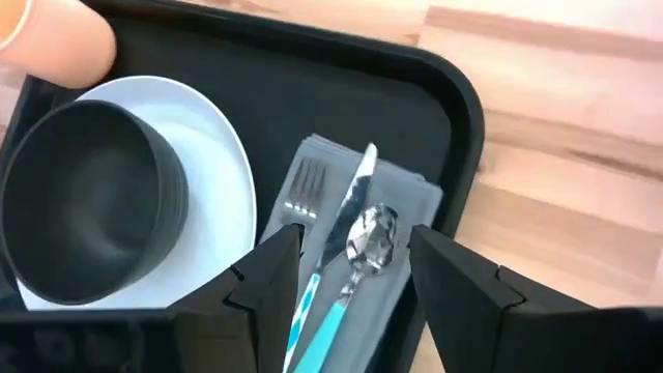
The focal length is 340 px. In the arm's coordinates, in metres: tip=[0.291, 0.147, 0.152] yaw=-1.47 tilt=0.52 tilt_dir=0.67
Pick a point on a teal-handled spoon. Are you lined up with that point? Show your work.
Teal-handled spoon: at (365, 233)
Going straight down, the gripper lands at: (406, 225)
Error right in the image ~ -0.029 m
Error up in the image ~ -0.005 m
Image right, in the arm's axes = (cos(yaw), sin(yaw)) = (cos(-1.47), sin(-1.47)) = (0.101, -0.995)
Image up, in the arm's axes = (-sin(yaw), cos(yaw)) = (0.995, 0.101)
Move = error right * image right + error up * image up = -0.029 * (0.101, -0.995) + (-0.005) * (0.995, 0.101) = (-0.008, 0.028) m
Target = tip + move = (0.291, 0.147) + (-0.008, 0.028) = (0.283, 0.175) m
Distance to move = sqrt((-0.008)**2 + 0.028**2) = 0.029 m
Lined up (within 0.02 m)? 0.029 >= 0.02, so no
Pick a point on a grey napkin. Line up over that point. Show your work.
Grey napkin: at (414, 197)
Going straight down, the gripper lands at: (406, 225)
Error right in the image ~ 0.008 m
Error up in the image ~ 0.022 m
Image right, in the arm's axes = (cos(yaw), sin(yaw)) = (cos(-1.47), sin(-1.47)) = (0.101, -0.995)
Image up, in the arm's axes = (-sin(yaw), cos(yaw)) = (0.995, 0.101)
Move = error right * image right + error up * image up = 0.008 * (0.101, -0.995) + 0.022 * (0.995, 0.101) = (0.023, -0.006) m
Target = tip + move = (0.291, 0.147) + (0.023, -0.006) = (0.314, 0.141) m
Distance to move = sqrt(0.023**2 + (-0.006)**2) = 0.024 m
Lined up to begin with (within 0.02 m)? 0.024 >= 0.02, so no
